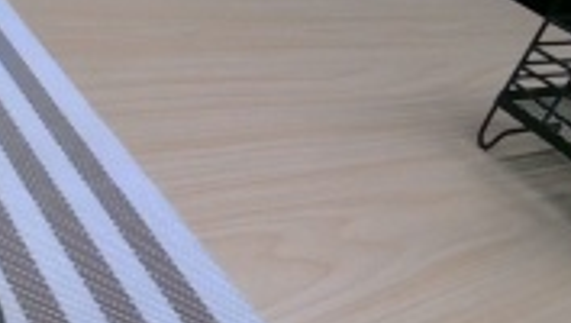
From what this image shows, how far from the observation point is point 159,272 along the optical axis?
230 mm

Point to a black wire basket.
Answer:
[562, 108]

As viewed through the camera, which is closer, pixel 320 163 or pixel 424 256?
pixel 424 256

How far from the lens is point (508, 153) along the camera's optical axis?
0.41m

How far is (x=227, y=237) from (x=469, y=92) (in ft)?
0.83

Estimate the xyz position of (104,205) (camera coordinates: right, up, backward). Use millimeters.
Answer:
(-66, -16, -250)

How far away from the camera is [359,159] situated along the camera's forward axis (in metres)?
0.34

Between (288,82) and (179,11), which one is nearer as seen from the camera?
(288,82)

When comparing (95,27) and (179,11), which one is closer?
(95,27)

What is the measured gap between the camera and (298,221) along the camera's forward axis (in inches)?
11.14

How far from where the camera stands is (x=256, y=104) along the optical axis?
35.5cm

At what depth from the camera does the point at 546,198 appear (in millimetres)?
371

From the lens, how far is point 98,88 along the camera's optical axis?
0.32 metres

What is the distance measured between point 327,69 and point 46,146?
197 millimetres

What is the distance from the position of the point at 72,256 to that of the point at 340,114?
0.19m

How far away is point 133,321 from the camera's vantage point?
209mm

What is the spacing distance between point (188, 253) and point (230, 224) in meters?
0.03

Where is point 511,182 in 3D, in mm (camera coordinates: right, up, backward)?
(115, -12, -374)
